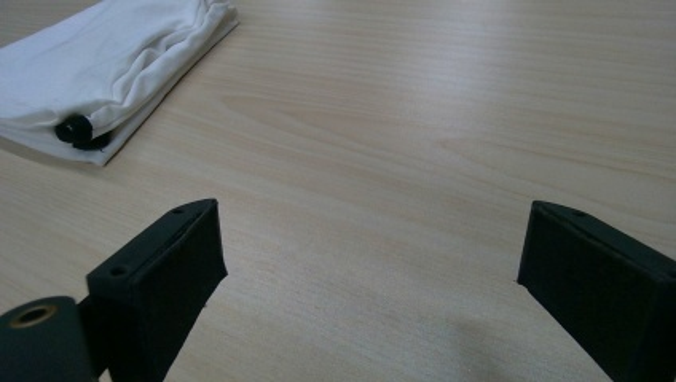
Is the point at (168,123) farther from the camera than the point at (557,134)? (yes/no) Yes
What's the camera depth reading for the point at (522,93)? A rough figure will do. Around 8 in
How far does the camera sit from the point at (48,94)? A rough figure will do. Around 9 in
